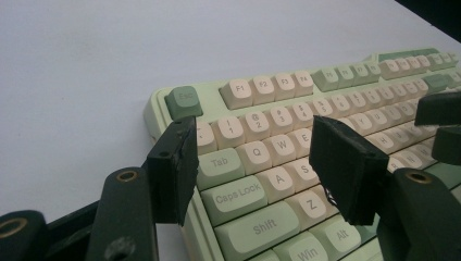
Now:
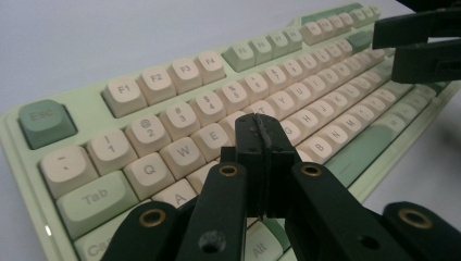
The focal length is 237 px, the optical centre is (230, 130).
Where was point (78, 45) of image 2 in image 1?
[189, 52]
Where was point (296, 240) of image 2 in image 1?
on the gripper
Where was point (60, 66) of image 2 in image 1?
[176, 66]
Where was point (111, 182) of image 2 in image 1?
[230, 154]
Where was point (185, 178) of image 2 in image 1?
[282, 166]
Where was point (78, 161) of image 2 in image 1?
[209, 134]
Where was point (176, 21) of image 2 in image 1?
[264, 44]
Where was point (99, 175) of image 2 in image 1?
[218, 148]
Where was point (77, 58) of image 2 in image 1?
[188, 61]
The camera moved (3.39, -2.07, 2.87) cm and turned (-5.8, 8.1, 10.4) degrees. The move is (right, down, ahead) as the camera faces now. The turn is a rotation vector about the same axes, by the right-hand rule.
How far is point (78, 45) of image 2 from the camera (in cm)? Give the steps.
In image 1: (189, 52)
Lens distortion: small
Corrected for the turn = (189, 52) rotated by (5.8, -8.1, -10.4) degrees = (134, 33)
Disparity in x = 134 − 78 = 56 px
Pixels from centre = 134 − 230 = -96 px
Depth = (focal length × move right − pixels from centre × move ahead) / disparity = (237 × 3.39 − (-96) × 2.87) / 56 = (803.43 − (-275.52)) / 56 = 1078.95 / 56 = 19.3 cm
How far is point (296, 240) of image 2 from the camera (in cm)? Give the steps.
In image 1: it moves with the camera, so can't triangulate
Depth by eye ≈ 7.1 cm
